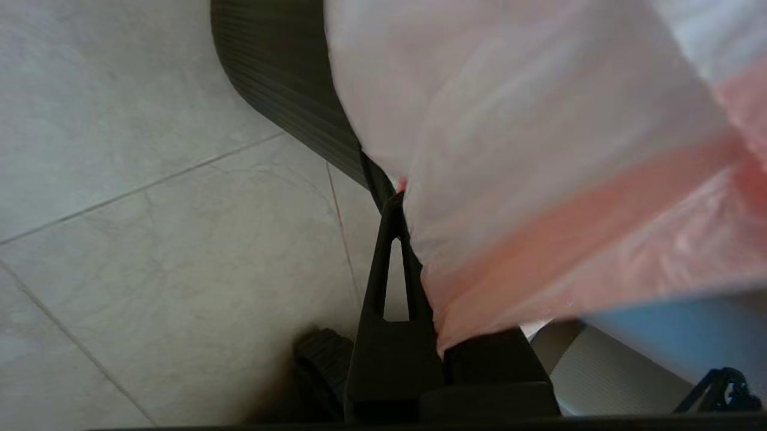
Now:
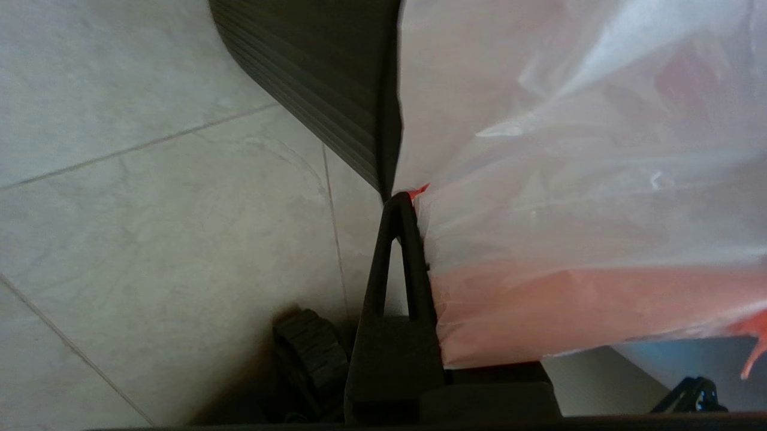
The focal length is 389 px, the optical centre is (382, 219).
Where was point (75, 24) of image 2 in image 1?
[105, 78]
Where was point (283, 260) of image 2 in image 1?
[299, 281]
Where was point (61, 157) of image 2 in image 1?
[94, 194]
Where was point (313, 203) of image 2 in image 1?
[324, 224]
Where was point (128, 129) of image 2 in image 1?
[151, 165]
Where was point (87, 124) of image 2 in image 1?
[115, 163]
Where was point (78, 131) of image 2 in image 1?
[108, 170]
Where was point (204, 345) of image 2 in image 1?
[228, 370]
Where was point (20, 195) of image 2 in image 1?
[60, 231]
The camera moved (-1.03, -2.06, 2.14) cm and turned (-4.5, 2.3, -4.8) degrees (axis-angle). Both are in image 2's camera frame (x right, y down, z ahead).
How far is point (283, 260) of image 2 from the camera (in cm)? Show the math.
Same point in image 1: (299, 281)
Lens distortion: small
Without the rotation = (299, 281) rotated by (4.5, -2.3, 4.8) degrees = (280, 243)
Parallax in y = 243 - 260 = -17 px
Pixels from centre = 243 - 219 = 24 px
Depth = (focal length * move down - pixels from centre * move ahead) / parallax = (389 * (-2.06) - 24 * 2.14) / (-17) = (-801.34 - 51.36) / (-17) = -852.7 / (-17) = 50.2 cm
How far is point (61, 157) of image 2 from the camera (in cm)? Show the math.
Same point in image 1: (94, 194)
Lens distortion: small
Without the rotation = (94, 194) rotated by (4.5, -2.3, 4.8) degrees = (70, 136)
Parallax in y = 136 - 157 = -21 px
Pixels from centre = 136 - 219 = -83 px
Depth = (focal length * move down - pixels from centre * move ahead) / parallax = (389 * (-2.06) - (-83) * 2.14) / (-21) = (-801.34 - (-177.62)) / (-21) = -623.72 / (-21) = 29.7 cm
